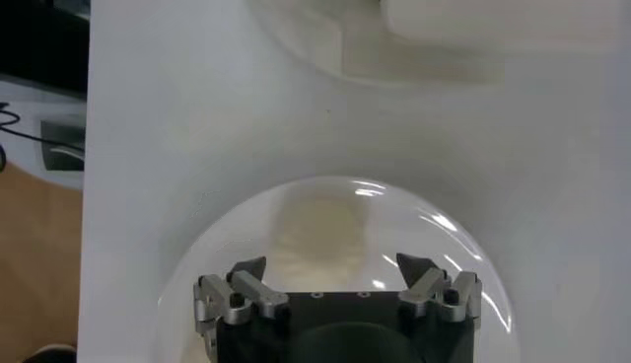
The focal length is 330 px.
i need the depth for the point at (84, 324)
Answer in a sentence. The point at (84, 324) has a depth from the camera of 29.1 centimetres.
Find the depth of the point at (88, 40). Answer in a sentence. In this image, the depth of the point at (88, 40) is roughly 69.3 centimetres.
Guess how far the plate at (237, 247) is from the lens. Answer in a sentence. The camera depth at the plate at (237, 247) is 27.7 centimetres.
Tell me the distance from the viewpoint to the point at (353, 37). Answer in a sentence. The z-distance from the camera to the point at (353, 37) is 29.8 centimetres.
Distance from camera to the point at (156, 291): does it exceed 70 centimetres? no
Looking at this photo, what's the depth of the point at (155, 240)? Answer in a sentence. The z-distance from the camera to the point at (155, 240) is 29.3 centimetres.
